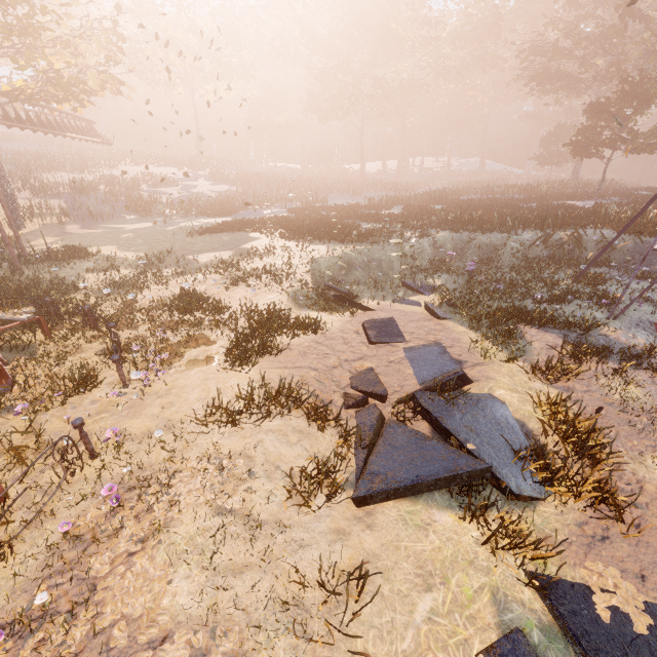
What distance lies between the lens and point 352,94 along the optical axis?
44.9m

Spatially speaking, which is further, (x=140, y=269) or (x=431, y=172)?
(x=431, y=172)

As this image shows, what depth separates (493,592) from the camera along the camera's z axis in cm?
365

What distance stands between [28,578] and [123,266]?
14181 millimetres

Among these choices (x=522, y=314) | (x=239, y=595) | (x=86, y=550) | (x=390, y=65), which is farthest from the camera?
(x=390, y=65)

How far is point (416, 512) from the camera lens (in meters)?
4.53

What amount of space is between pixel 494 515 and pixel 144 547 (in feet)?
14.6

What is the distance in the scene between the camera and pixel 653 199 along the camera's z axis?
9.62 metres

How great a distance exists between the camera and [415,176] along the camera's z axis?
7100cm

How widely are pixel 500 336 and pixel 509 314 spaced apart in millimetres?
1058

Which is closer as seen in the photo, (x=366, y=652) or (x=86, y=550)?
(x=366, y=652)

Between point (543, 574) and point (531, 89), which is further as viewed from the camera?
point (531, 89)

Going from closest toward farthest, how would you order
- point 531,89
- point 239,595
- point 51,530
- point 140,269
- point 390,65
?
point 239,595
point 51,530
point 140,269
point 531,89
point 390,65

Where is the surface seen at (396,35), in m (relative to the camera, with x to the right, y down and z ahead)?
(8.63, -37.05, 41.53)

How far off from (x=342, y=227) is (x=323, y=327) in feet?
37.0

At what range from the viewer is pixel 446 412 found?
5.92 metres

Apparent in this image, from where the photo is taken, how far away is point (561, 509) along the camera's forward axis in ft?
14.7

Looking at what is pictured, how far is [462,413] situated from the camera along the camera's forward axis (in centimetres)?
598

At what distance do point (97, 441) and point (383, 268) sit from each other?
37.6 ft

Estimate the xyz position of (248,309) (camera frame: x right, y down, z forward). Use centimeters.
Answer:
(-250, -60, 1032)

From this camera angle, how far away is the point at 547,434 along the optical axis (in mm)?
5656

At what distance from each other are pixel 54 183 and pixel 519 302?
4040 centimetres

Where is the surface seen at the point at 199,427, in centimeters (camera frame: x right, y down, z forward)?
(-226, 174, 577)
